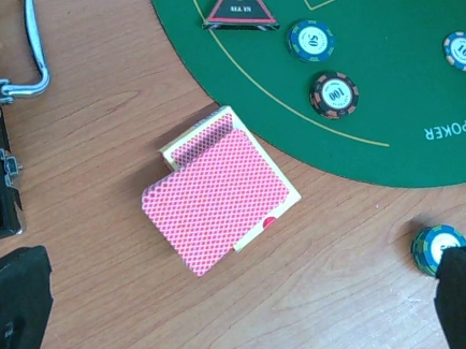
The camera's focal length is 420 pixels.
In reality, the larger of the chip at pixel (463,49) and the red-backed card deck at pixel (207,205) is the red-backed card deck.
The chip lies, in relation to the red-backed card deck, on the right side of it in the image.
The vertical direction in the picture that takes the red-backed card deck to the chip is up.
